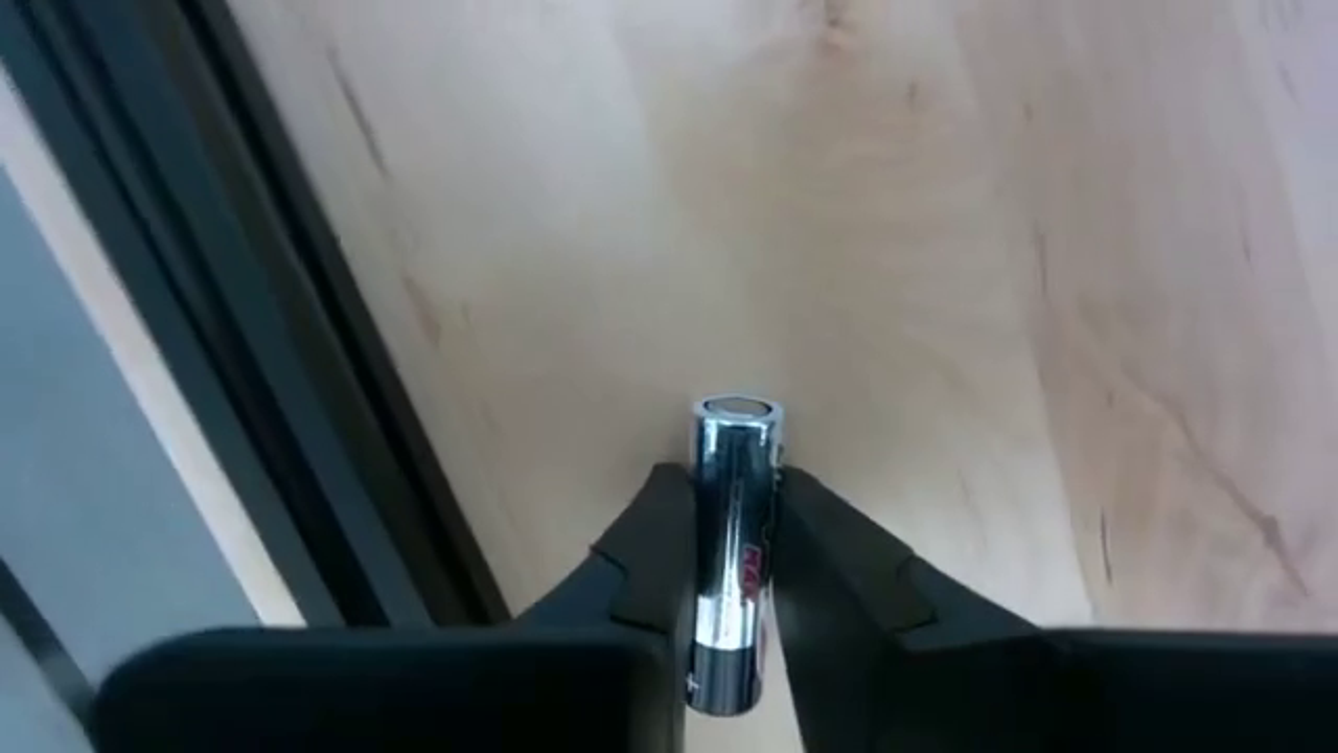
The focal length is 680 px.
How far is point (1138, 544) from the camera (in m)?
0.094
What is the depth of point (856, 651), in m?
0.067
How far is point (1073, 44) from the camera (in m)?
0.082
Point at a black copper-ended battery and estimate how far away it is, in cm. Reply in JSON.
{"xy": [741, 421], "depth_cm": 8.7}
